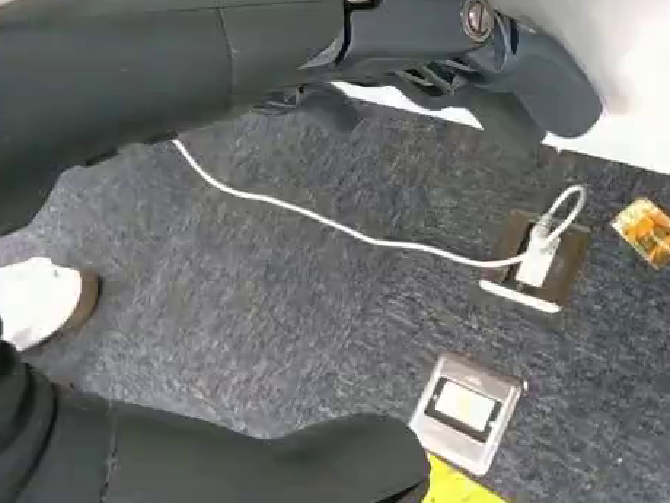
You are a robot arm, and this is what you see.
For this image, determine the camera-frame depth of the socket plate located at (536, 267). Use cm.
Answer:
62.2 cm
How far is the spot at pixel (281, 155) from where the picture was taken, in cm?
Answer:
91.2 cm
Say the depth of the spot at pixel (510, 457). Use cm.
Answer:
57.0 cm
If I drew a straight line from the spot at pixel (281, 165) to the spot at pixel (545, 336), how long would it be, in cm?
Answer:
46.3 cm
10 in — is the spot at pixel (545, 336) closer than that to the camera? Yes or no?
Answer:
No
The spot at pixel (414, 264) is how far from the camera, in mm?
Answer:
710 mm
